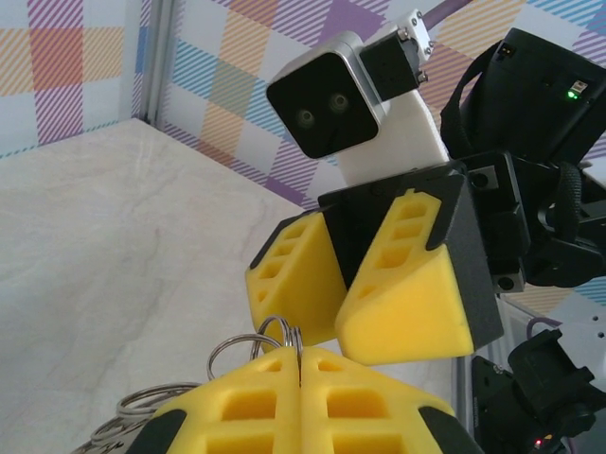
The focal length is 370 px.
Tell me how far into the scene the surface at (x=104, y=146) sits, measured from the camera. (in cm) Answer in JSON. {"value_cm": 63.9}
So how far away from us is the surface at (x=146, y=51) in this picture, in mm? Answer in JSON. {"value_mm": 717}
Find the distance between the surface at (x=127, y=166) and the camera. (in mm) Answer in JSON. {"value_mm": 616}
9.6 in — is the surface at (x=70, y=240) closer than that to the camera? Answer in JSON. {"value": false}
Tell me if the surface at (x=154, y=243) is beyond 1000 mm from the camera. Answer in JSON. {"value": false}
